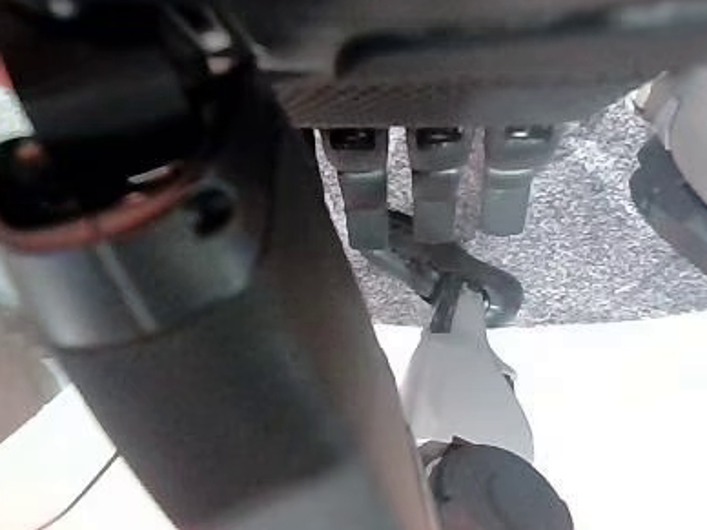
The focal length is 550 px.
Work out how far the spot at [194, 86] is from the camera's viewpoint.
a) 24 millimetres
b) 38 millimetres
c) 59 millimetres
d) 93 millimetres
c)
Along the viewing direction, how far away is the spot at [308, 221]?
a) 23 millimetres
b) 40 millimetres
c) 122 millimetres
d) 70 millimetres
d)
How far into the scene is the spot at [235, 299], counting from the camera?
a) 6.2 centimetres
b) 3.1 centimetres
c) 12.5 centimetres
a)
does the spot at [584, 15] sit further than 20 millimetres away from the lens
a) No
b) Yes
b)
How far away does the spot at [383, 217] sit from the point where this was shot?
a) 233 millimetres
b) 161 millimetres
b)
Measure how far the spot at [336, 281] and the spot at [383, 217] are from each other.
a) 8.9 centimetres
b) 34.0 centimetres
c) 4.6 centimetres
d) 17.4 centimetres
a)
